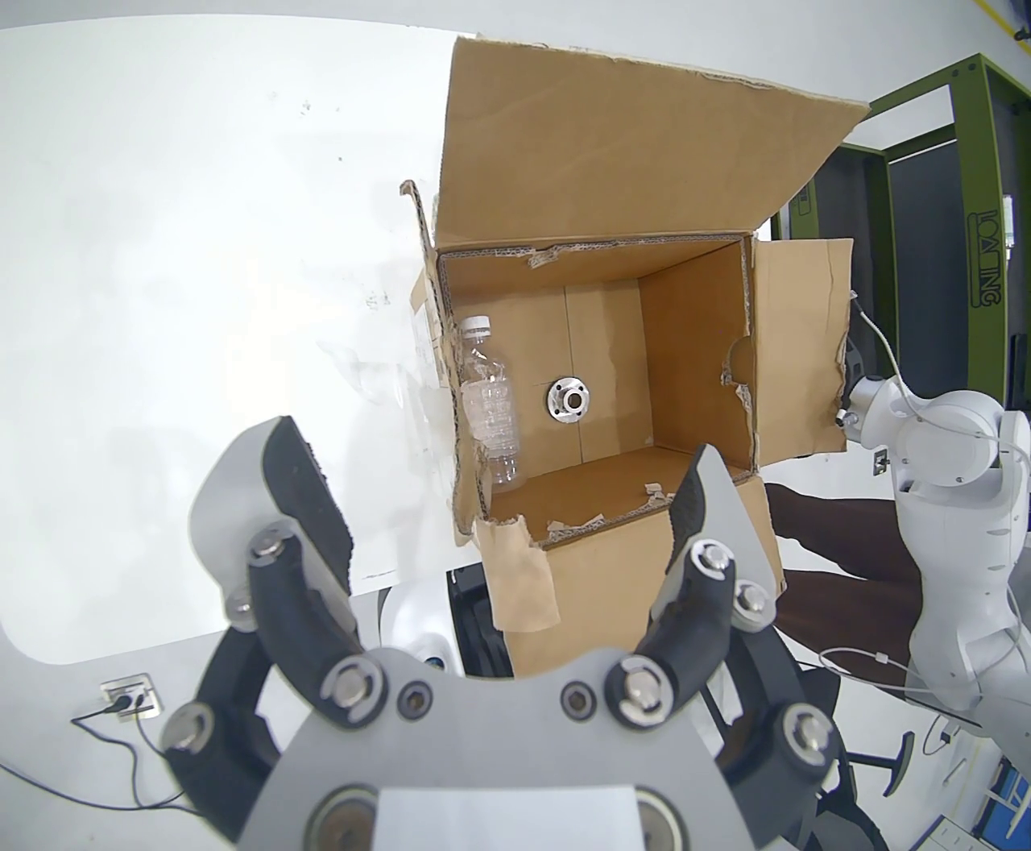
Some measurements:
Question: Not the length, the width: how wide is the round metal flange seen at (567, 397)?
1) 5 centimeters
2) 3 centimeters
Answer: 1)

Question: Estimate the camera's range to the box.
1) 111 centimeters
2) 12 centimeters
3) 53 centimeters
4) 25 centimeters
Answer: 4)

Question: Out of the round metal flange seen at (567, 397) and the bottle, which one is the farther away?
1) the round metal flange
2) the bottle
Answer: 1)

